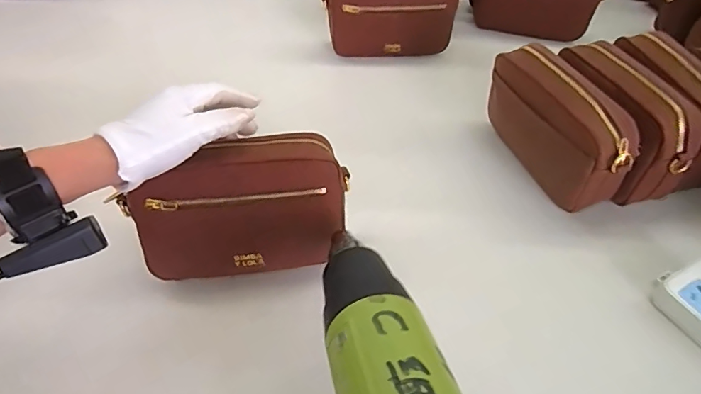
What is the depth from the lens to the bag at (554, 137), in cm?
55.1
